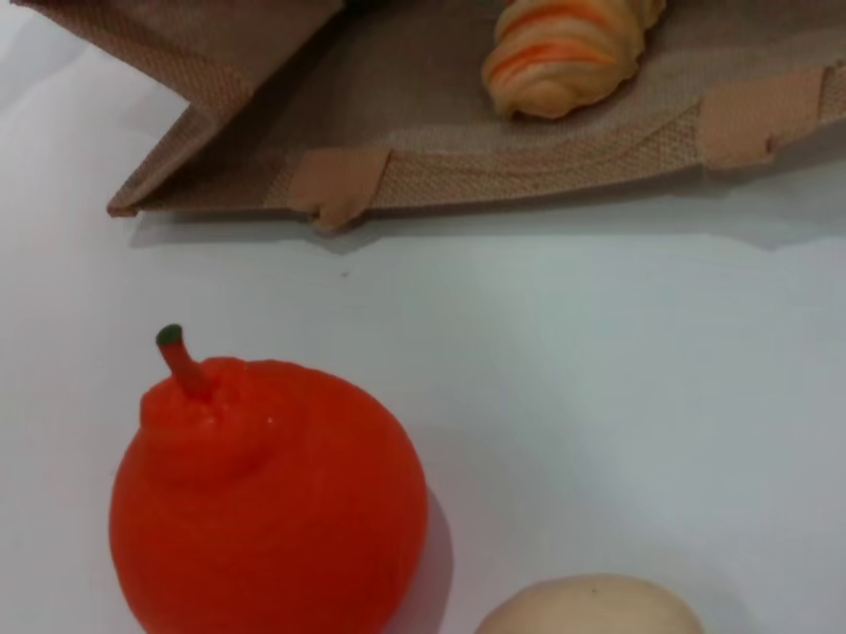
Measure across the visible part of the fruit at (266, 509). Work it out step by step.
Real size: about 8.7 cm
Edges: (119, 466), (420, 554)
Size in the image = sqrt((420 - 119)^2 + (554 - 466)^2) = 314 px
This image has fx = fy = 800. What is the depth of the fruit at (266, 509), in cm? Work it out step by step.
Distance = focal length * real size / size in the image = 800 * 8.7 / 314 = 22.2 cm
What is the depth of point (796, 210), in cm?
31.0
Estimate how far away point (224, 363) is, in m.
0.214
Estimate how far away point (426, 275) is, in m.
0.329
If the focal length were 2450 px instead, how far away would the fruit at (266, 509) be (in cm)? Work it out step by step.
Distance = focal length * real size / size in the image = 2450 * 8.7 / 314 = 67.9 cm
